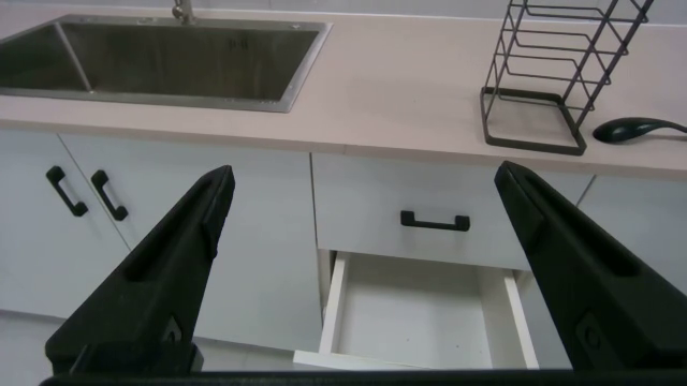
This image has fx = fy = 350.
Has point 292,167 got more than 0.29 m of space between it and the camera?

yes

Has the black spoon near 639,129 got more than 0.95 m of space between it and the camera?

no

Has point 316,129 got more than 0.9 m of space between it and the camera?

no

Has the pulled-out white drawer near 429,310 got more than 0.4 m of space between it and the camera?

yes

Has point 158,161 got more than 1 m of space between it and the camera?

no

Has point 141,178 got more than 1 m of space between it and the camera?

no

